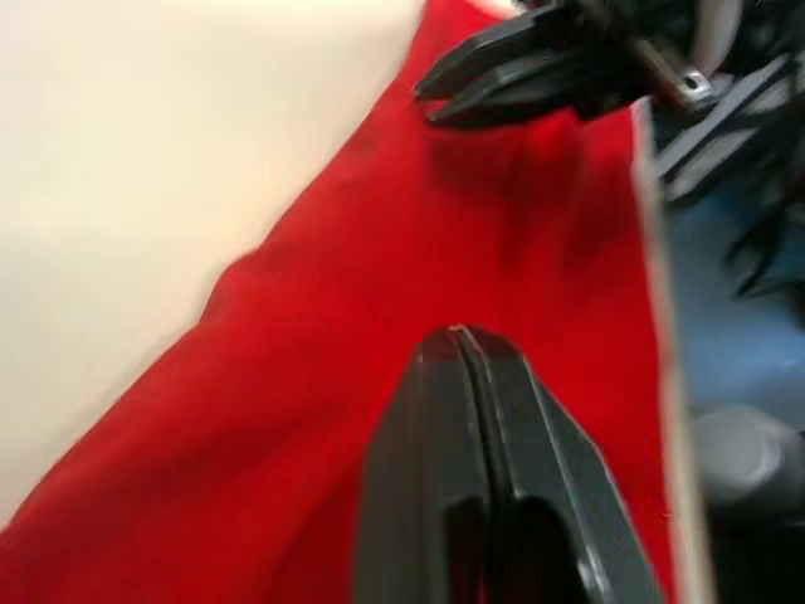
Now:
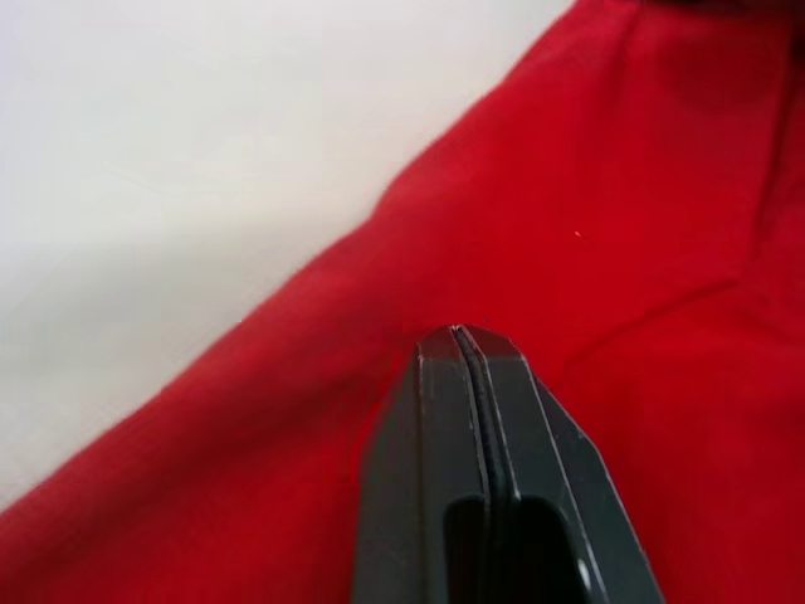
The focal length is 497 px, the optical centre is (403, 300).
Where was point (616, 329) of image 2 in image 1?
hidden
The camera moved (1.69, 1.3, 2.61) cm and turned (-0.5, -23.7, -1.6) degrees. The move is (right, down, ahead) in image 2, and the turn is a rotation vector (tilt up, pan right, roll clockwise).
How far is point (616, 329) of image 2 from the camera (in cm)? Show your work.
Same point in image 1: hidden, so can't triangulate
Estimated depth ≈ 10.5 cm
